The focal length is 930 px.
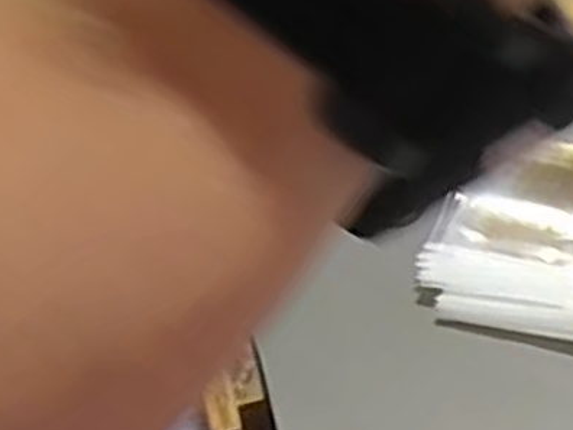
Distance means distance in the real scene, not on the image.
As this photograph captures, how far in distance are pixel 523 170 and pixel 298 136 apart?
477 mm

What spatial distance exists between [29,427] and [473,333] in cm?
44.4

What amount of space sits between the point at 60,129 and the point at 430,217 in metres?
0.511

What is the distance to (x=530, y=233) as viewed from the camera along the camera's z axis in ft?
1.988

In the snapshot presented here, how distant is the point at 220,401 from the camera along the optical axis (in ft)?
1.799

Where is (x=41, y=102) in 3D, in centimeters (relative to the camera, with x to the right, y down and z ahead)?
(-3.0, -1.4, 12.1)

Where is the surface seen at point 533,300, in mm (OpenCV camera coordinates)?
(148, 52, 548)

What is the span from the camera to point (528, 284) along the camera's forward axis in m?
0.556

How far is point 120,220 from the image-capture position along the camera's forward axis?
0.465 ft

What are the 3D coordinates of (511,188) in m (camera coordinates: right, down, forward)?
(0.153, -0.017, 0.620)

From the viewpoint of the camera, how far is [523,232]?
608mm

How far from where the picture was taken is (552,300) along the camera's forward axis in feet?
1.783

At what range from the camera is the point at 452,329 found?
567 millimetres

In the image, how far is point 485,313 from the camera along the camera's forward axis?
559 mm

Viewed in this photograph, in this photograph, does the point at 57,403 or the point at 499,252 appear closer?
the point at 57,403

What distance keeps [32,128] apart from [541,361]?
1.547 feet

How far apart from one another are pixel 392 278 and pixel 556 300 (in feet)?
0.450

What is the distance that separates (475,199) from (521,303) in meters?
0.102

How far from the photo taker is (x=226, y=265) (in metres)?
0.159
